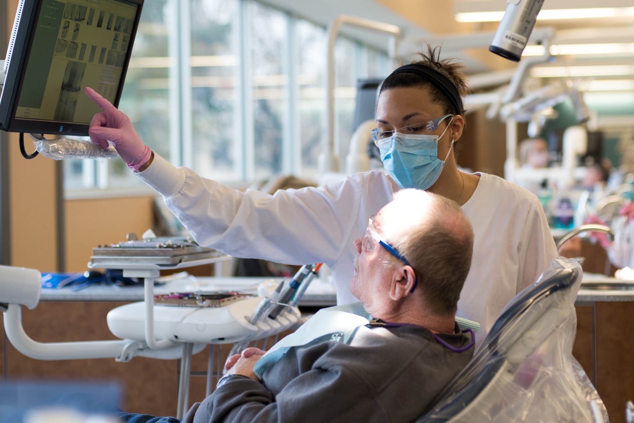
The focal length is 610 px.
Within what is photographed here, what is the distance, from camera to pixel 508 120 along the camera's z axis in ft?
23.0

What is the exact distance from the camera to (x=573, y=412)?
1.18m

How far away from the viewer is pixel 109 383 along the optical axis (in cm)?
115

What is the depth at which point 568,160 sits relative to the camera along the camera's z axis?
7664 millimetres

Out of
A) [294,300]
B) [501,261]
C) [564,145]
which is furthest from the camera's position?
[564,145]

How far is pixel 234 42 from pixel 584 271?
13.7ft

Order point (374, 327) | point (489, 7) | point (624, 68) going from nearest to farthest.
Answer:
point (374, 327), point (489, 7), point (624, 68)

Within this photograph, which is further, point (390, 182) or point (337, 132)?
point (337, 132)

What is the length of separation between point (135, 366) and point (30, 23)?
1.58 metres

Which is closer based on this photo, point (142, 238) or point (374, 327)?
point (374, 327)

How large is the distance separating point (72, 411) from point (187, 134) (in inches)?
198

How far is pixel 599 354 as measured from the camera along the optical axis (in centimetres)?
237

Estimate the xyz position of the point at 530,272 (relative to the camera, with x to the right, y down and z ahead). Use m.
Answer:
(0.56, 0.16, 1.59)

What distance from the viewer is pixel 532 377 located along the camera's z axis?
1.17 m

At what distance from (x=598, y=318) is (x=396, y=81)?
1428mm

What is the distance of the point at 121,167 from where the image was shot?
16.8 ft

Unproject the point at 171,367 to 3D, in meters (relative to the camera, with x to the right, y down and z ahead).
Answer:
(-0.58, 0.62, 2.43)

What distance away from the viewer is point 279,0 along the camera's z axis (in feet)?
22.1

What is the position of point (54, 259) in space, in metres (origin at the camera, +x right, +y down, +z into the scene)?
(-1.57, 0.29, 3.64)

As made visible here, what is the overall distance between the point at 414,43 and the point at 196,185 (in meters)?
2.83

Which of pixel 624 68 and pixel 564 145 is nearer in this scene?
pixel 564 145

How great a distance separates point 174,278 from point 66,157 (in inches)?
59.2

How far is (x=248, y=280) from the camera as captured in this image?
109 inches
